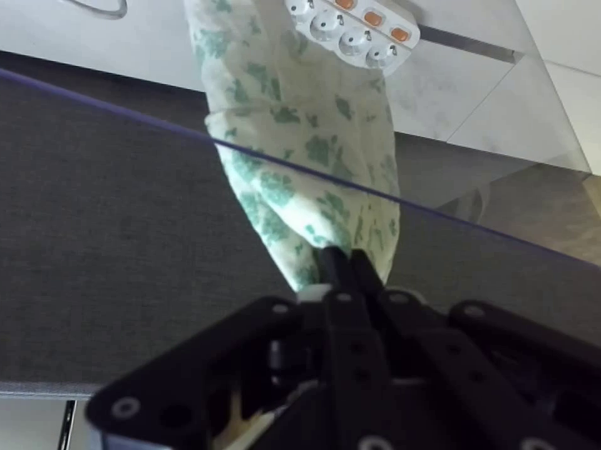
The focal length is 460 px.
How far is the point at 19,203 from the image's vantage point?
1.548ft

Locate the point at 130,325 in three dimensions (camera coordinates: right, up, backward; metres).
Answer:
(-0.171, -0.101, -0.448)

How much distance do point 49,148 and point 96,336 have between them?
240 mm

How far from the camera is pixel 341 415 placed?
0.249ft

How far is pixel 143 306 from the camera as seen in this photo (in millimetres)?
463

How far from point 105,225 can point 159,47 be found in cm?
24.3

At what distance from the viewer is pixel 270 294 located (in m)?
0.528

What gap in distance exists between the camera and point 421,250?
639 mm

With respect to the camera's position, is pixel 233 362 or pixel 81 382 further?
pixel 81 382

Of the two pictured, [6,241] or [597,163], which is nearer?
[6,241]

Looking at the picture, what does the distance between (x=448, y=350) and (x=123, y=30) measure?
578 mm

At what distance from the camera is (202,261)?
517mm

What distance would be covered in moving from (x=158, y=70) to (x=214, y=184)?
17.6 centimetres

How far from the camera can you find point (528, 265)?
70.2 cm

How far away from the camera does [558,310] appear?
0.675 m

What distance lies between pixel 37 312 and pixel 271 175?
0.360m

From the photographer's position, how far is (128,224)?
50.7 cm

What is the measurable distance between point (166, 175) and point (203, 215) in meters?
0.073

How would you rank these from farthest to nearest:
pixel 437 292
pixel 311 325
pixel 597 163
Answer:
pixel 597 163
pixel 437 292
pixel 311 325

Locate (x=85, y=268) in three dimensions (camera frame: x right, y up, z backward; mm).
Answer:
(-224, -45, -462)

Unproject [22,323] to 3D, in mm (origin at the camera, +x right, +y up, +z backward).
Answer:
(-261, -93, -412)

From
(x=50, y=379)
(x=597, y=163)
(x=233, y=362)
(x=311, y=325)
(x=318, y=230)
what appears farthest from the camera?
(x=597, y=163)

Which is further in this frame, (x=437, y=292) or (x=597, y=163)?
(x=597, y=163)
